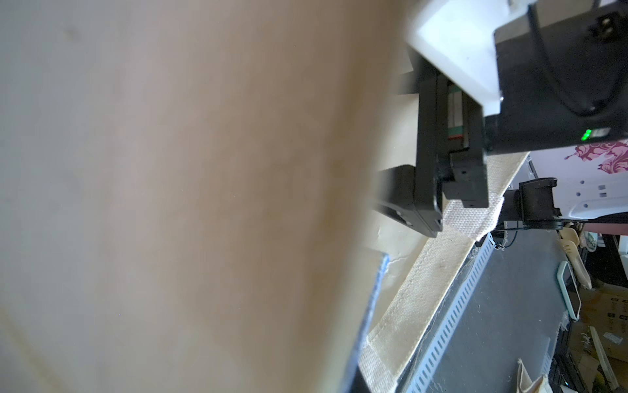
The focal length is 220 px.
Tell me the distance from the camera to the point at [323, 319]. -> The camera sees the point at [323, 319] at a depth of 23.2 cm.
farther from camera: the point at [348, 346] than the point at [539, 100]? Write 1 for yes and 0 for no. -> 1
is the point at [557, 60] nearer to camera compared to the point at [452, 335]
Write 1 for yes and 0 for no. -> 1
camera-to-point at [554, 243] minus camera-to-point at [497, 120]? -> The point at [554, 243] is farther from the camera than the point at [497, 120] by 56.0 cm.
